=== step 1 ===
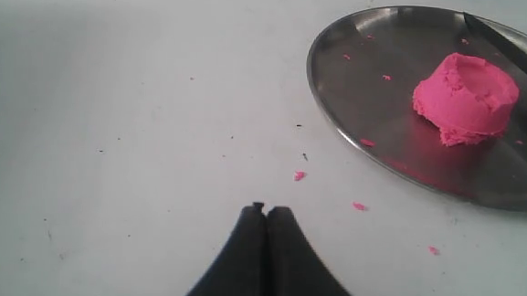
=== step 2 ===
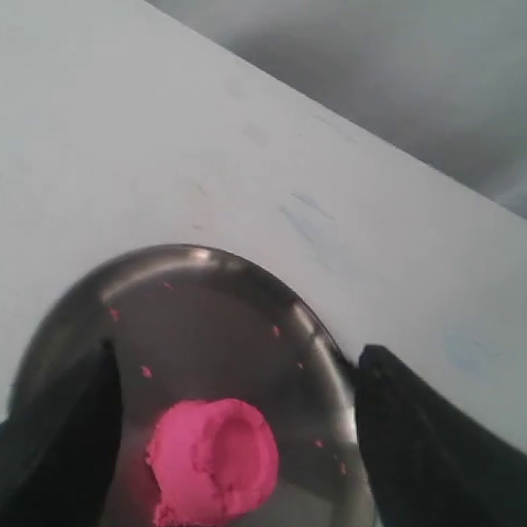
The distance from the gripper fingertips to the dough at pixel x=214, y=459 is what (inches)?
~7.9 in

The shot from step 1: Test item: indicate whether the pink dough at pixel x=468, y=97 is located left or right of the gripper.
right

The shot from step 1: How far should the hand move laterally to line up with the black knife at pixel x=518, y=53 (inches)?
right by 9.9 in

